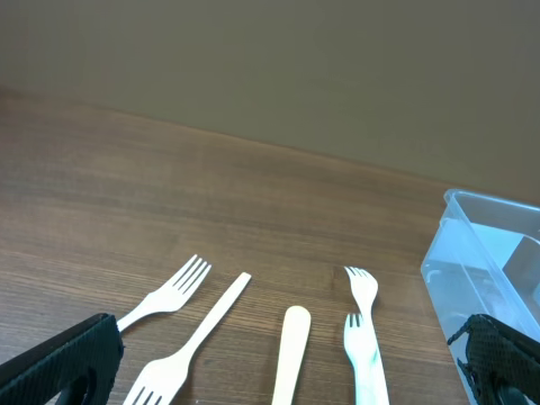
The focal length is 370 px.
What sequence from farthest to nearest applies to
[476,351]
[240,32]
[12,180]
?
[240,32] → [12,180] → [476,351]

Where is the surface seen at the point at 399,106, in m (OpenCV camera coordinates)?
(0.204, -0.151, 0.559)

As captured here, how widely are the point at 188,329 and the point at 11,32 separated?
1.704 feet

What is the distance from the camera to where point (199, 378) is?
25.7 cm

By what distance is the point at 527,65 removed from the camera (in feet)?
1.668

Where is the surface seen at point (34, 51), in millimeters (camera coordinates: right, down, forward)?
(-342, -220, 553)

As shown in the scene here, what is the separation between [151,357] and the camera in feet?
0.865

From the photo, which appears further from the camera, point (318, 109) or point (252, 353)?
point (318, 109)

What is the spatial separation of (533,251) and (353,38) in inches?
14.13

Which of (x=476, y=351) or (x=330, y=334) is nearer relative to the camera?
(x=476, y=351)

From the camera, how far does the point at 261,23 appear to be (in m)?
0.510

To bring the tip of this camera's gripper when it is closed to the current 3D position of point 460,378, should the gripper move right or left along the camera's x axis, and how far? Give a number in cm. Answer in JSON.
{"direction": "right", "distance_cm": 15.4}

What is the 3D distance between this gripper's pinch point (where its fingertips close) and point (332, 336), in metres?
0.231

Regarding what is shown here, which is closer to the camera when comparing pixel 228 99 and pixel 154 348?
pixel 154 348

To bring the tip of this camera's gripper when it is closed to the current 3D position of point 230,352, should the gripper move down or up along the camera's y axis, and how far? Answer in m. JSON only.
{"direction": "down", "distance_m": 0.079}

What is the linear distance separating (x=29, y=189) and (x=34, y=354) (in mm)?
382

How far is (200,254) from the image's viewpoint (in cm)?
36.0

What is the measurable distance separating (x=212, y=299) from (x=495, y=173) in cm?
54.8

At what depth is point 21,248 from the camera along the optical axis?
0.326 metres

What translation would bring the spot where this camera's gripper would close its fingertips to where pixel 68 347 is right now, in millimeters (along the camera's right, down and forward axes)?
(-47, -4, -17)

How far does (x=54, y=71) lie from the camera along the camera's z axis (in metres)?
0.567

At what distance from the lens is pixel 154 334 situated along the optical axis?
27.9cm

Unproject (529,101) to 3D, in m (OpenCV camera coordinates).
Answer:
(0.404, -0.157, 0.537)

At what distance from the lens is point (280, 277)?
1.163 feet

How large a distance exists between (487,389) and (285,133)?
1.774 feet

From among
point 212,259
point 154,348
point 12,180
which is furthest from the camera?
point 12,180

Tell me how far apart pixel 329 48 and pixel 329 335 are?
399mm
